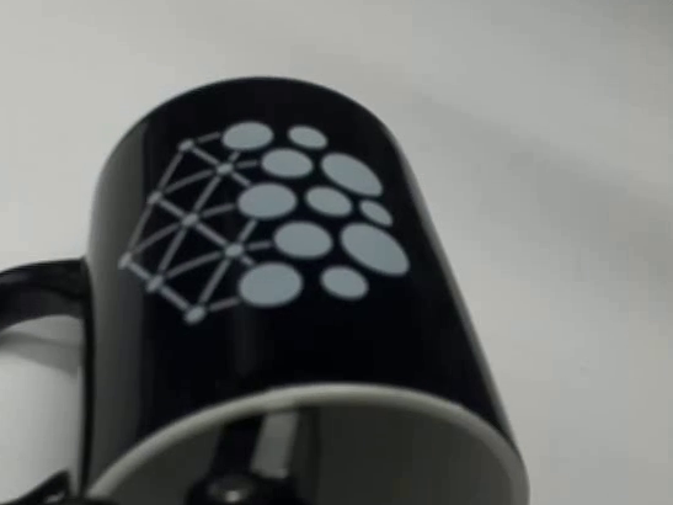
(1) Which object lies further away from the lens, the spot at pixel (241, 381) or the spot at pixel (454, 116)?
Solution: spot at pixel (454, 116)
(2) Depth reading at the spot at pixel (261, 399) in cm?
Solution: 13.5
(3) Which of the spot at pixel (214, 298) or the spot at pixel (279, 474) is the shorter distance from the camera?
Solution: spot at pixel (279, 474)
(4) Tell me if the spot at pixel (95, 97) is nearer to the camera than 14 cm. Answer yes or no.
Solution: no
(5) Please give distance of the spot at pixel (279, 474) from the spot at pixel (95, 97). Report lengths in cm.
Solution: 25.4
